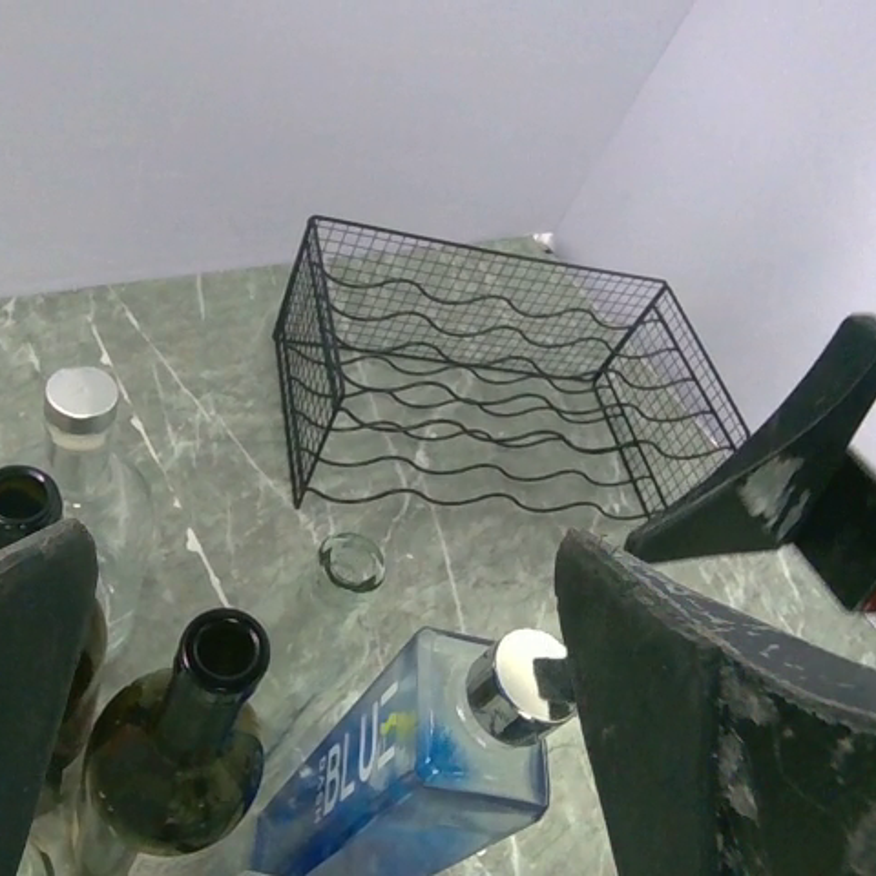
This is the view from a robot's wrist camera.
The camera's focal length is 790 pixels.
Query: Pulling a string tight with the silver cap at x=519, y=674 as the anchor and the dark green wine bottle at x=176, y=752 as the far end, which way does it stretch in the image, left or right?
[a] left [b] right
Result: [a] left
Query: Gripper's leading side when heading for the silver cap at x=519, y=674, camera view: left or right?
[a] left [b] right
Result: [b] right
